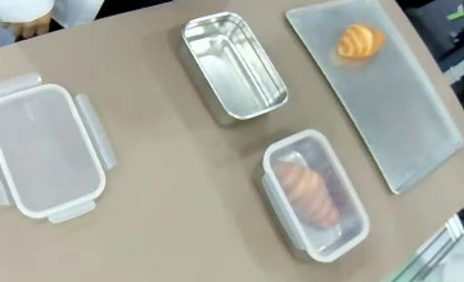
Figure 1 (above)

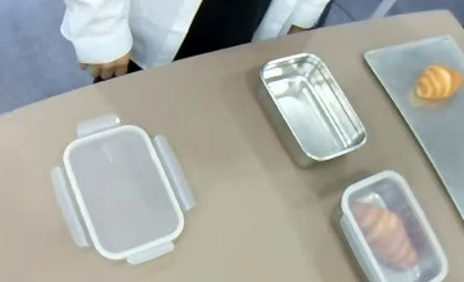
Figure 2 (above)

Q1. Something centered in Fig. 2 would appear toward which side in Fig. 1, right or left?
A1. Left.

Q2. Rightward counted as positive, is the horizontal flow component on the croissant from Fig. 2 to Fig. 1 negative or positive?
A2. Negative.

